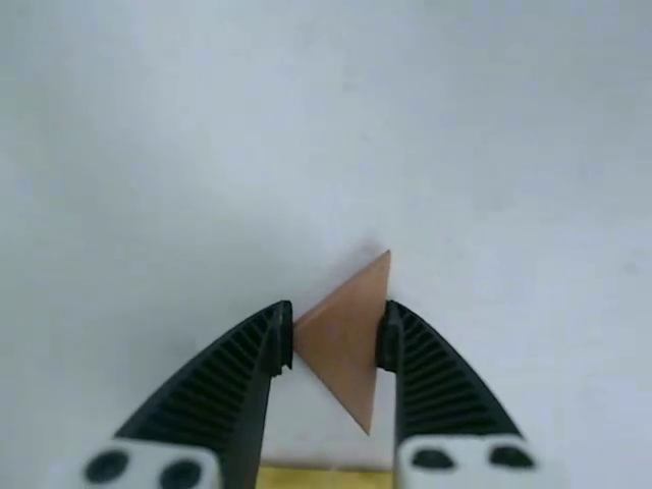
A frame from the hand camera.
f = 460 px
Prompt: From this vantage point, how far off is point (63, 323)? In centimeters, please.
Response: Estimated at 12.3 centimeters.

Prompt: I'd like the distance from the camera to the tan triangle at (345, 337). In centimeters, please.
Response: The camera is 11.9 centimeters from the tan triangle at (345, 337).

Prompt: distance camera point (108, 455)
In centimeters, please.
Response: Looks like 7.2 centimeters.

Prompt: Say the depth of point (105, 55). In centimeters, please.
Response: Somewhere near 10.5 centimeters.

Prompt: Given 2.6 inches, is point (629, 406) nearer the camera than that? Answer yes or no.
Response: No.

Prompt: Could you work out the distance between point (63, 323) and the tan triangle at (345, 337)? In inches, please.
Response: About 3.0 inches, straight-line.

